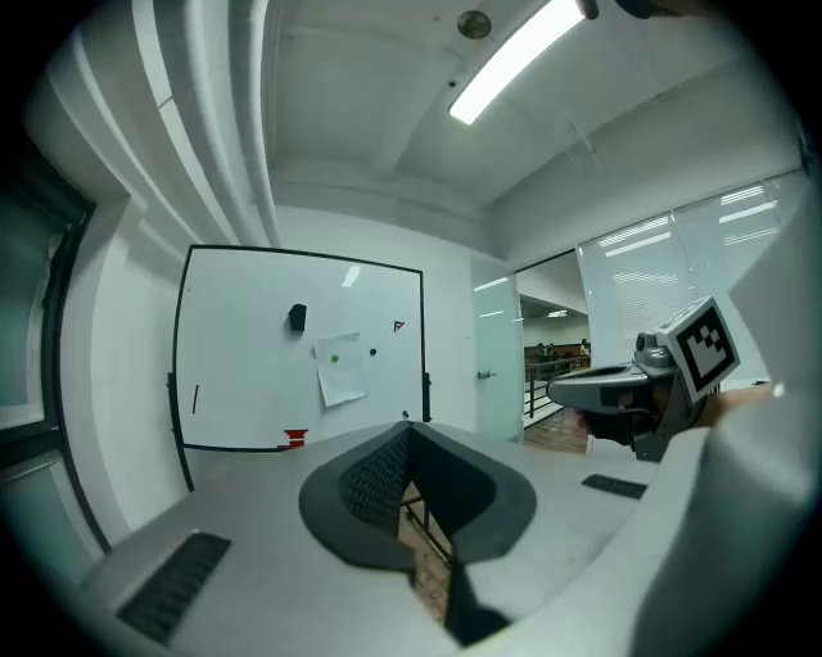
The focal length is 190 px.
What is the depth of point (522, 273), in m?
2.687
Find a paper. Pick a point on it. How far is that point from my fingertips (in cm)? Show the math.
Where the fingertips would meet: pixel (424, 418), depth ≈ 11.0 cm
Paper: pixel (343, 381), depth ≈ 83.9 cm
Forward = object depth − fingertip depth = 83.9 − 11.0 = 72.9 cm
Right of the fingertips ≈ -31.6 cm
Down from the fingertips ≈ 18.7 cm
Straight-line distance = √(forward² + right² + down²) = √(72.9² + (-31.6)² + 18.7²) = 81.6 cm
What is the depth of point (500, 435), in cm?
217.8
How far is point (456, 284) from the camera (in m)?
2.135
